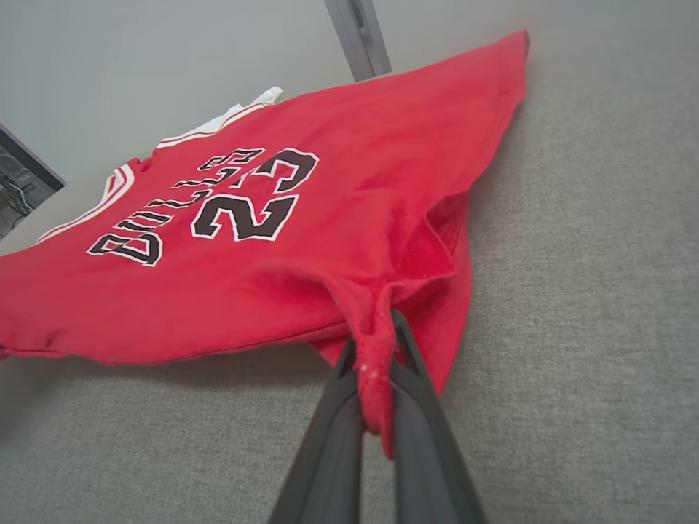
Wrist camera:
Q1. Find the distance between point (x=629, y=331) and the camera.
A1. 11.9 centimeters

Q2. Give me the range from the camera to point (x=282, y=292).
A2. 15.7 centimeters

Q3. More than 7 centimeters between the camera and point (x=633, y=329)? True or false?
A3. true

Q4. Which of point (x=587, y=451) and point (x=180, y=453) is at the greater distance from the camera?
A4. point (x=180, y=453)

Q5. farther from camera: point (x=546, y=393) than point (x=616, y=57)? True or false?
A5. false

